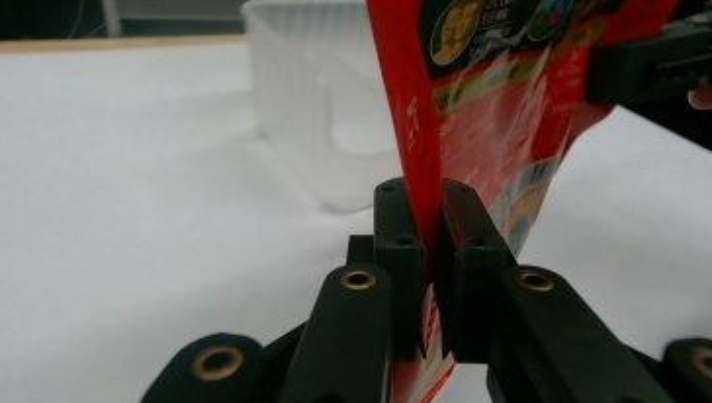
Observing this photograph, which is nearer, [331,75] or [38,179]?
[38,179]

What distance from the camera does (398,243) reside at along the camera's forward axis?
78 millimetres

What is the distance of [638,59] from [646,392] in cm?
14.3

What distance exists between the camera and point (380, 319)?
0.199ft

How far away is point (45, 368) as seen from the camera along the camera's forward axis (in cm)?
18.2

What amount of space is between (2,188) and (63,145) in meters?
0.048

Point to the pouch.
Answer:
[511, 71]

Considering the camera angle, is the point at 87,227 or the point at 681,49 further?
the point at 87,227

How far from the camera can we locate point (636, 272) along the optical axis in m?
0.283

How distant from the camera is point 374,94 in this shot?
28.9cm

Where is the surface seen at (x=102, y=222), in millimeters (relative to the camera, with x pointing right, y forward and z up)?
(-141, 245, -11)

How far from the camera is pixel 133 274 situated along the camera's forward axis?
0.222m

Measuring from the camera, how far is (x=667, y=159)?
426mm

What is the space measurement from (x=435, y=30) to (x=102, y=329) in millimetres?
197

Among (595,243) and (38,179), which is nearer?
(38,179)

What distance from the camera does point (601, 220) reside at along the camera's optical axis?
322 millimetres

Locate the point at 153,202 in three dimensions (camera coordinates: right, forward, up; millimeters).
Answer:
(-121, 262, 0)

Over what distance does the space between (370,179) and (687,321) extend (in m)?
0.219
